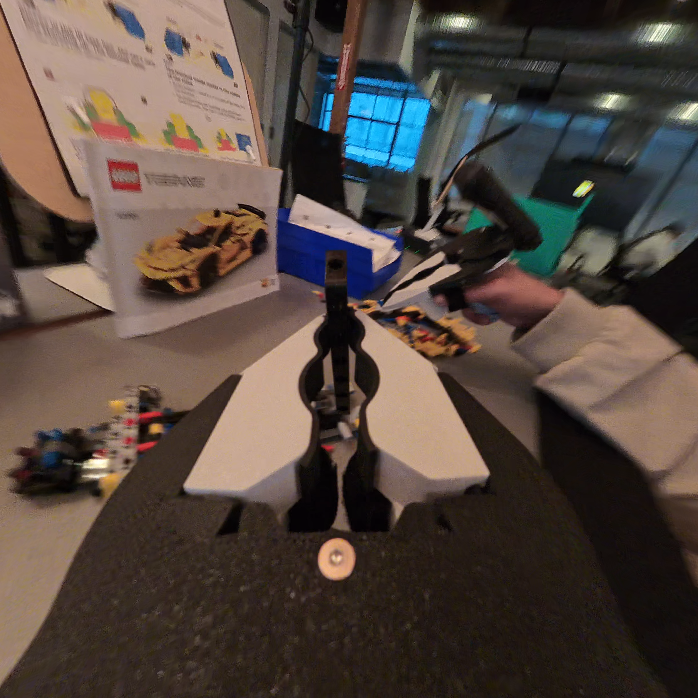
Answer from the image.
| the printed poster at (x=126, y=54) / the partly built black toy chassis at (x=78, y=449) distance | 40.5 cm. |
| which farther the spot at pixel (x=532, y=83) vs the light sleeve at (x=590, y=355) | The spot at pixel (x=532, y=83). |
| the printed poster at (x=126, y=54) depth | 32.1 cm. |
